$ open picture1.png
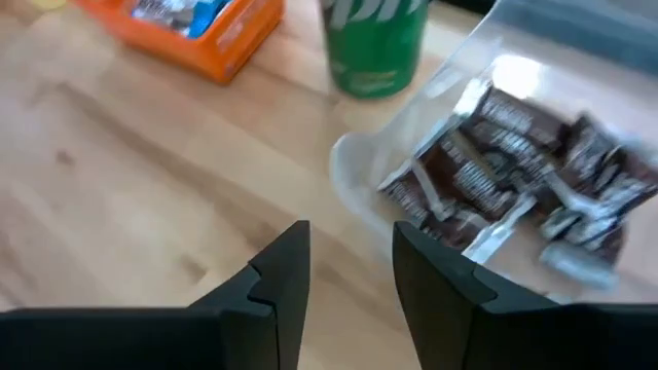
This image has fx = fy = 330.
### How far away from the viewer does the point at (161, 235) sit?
21.6cm

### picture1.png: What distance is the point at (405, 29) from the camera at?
18.5cm

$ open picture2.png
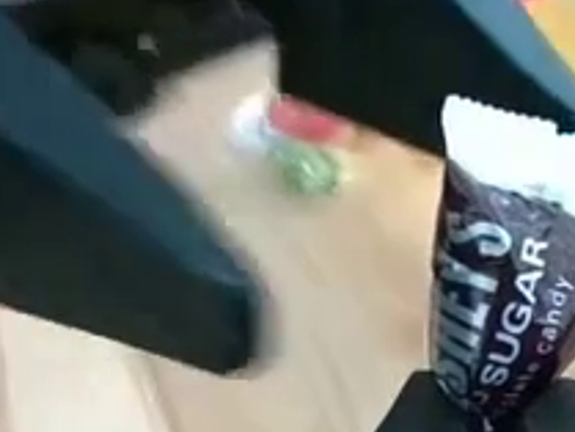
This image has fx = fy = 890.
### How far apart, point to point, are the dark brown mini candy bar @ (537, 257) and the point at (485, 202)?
0.8cm

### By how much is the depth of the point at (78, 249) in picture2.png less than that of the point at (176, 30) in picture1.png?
15.8cm

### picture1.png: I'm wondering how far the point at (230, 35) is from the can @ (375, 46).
10.6cm

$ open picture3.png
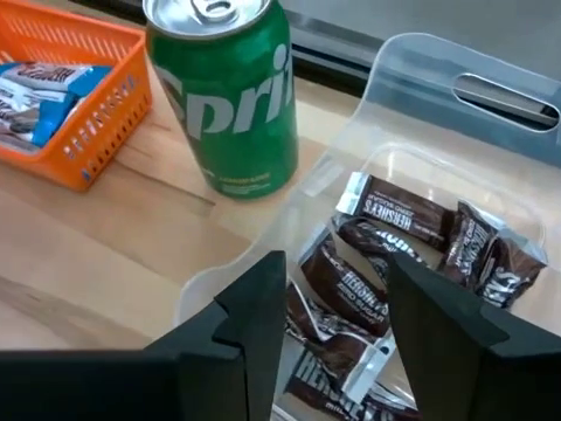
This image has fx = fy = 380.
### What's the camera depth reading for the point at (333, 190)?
24.9cm

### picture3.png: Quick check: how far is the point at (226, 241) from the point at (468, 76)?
17.3cm

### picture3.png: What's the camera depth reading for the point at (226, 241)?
24.0cm

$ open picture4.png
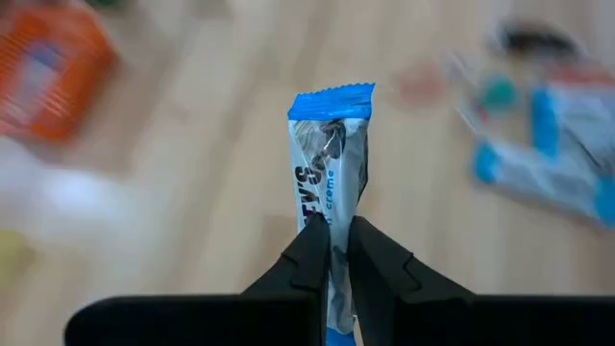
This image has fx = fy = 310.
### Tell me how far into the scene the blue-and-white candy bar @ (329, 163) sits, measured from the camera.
9.9cm

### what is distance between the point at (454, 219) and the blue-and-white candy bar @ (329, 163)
17.0cm

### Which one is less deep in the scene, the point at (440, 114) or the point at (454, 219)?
The point at (454, 219)

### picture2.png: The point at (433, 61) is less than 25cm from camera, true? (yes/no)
Yes

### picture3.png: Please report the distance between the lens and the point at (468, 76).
20.9cm

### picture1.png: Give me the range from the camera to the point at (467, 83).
23.7cm

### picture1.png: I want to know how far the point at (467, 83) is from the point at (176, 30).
21.7cm

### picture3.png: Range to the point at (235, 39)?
15.2cm

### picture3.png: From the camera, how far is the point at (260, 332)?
7.1cm

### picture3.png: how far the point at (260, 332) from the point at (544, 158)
25.0cm

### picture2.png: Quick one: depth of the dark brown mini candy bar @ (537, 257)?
9.1cm

